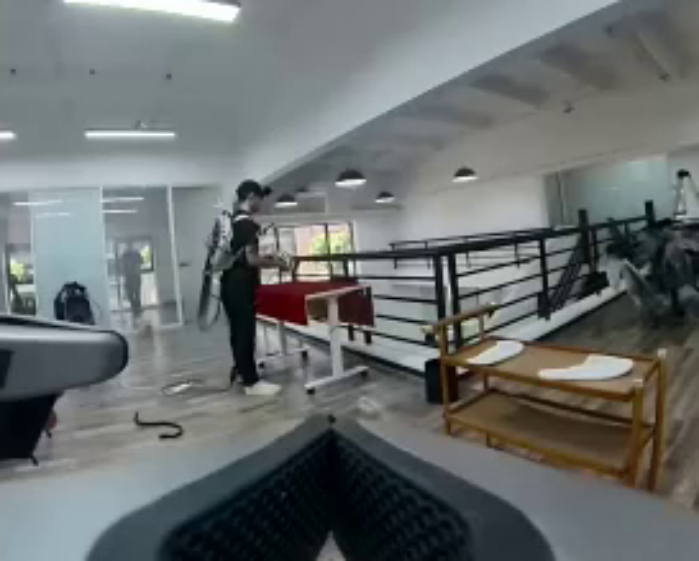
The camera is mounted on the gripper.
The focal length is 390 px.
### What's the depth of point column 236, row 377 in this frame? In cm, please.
about 332 centimetres

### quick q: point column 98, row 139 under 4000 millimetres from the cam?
no

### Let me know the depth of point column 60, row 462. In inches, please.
about 74 inches

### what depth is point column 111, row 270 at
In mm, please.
about 5472 millimetres

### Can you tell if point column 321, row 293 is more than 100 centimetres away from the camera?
yes

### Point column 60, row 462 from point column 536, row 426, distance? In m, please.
about 2.48 metres

